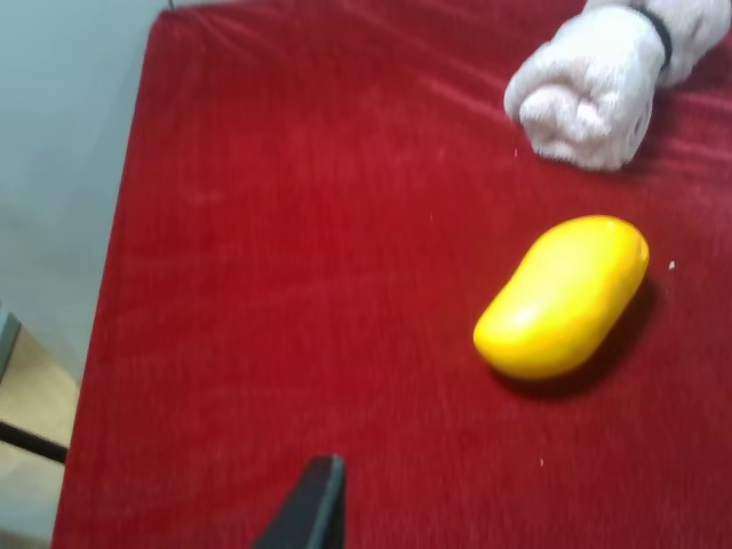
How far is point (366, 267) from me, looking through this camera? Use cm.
41.6
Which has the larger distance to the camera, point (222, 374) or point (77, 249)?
point (77, 249)
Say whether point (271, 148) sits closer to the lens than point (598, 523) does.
no
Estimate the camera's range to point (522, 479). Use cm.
33.9
